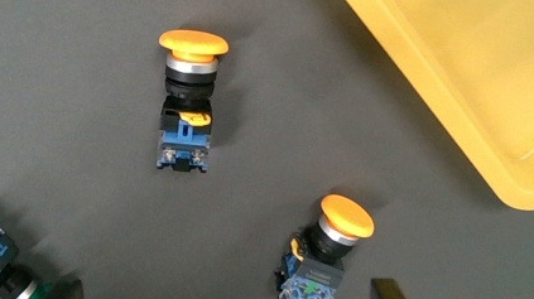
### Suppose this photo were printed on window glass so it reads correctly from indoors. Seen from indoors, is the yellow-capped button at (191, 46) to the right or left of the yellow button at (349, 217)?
left

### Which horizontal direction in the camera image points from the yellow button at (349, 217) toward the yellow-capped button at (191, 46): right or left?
left

